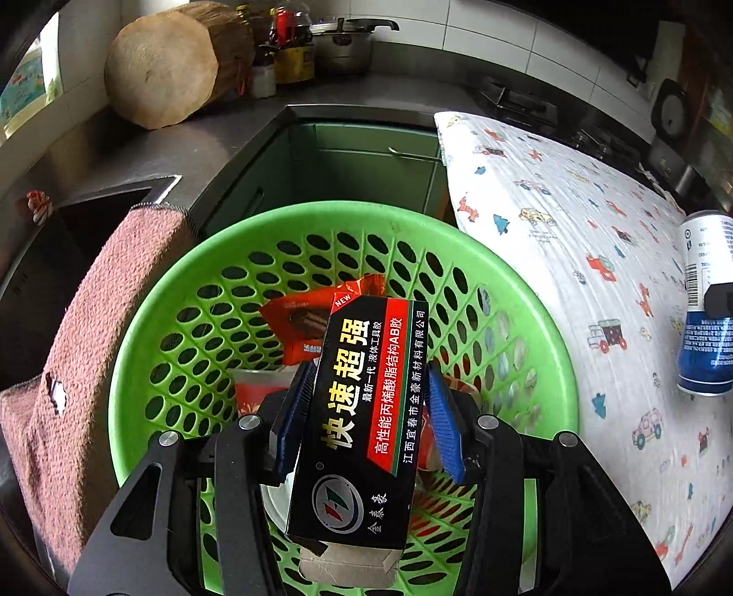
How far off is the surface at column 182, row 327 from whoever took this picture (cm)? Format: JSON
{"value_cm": 16.2}
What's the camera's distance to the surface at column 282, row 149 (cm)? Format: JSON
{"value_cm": 49.1}
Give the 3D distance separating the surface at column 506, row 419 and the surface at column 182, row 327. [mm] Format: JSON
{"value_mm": 236}
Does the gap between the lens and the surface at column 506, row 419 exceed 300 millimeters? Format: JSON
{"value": false}
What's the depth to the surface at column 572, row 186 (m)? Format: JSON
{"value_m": 0.312}
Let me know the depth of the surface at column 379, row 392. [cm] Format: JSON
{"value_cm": 10.3}
